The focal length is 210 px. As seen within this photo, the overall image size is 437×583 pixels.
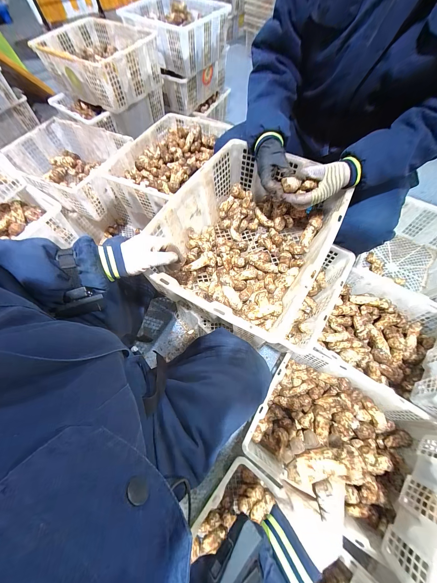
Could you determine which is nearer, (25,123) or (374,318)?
(374,318)

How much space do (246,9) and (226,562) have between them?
2.659 meters

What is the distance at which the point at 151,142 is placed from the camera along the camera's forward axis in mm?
863

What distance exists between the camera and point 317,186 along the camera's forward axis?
491 millimetres

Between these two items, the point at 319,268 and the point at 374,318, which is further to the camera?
the point at 374,318

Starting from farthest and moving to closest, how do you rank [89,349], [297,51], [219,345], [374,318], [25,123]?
[25,123], [374,318], [297,51], [219,345], [89,349]

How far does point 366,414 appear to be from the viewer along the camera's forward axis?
620 millimetres

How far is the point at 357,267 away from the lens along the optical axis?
0.772 metres

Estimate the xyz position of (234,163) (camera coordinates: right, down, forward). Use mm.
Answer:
(48, -373, 632)

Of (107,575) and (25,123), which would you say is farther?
(25,123)

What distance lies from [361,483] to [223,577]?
22.71 inches

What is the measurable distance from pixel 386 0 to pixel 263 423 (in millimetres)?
930

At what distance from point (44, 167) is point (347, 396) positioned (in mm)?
1472

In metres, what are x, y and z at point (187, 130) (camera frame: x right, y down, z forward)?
(-0.123, -0.636, 0.857)

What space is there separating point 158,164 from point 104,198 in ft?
0.821

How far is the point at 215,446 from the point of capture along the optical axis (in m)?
0.335

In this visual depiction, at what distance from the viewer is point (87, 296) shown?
34.6cm

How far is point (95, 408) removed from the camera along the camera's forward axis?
0.153 metres

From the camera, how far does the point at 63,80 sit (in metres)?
0.919

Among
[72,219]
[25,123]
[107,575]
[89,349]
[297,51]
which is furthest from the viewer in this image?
[25,123]

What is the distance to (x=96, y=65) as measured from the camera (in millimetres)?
765

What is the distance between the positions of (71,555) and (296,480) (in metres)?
0.283

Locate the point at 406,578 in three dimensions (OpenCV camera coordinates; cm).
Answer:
(35.9, 55.0, 37.7)
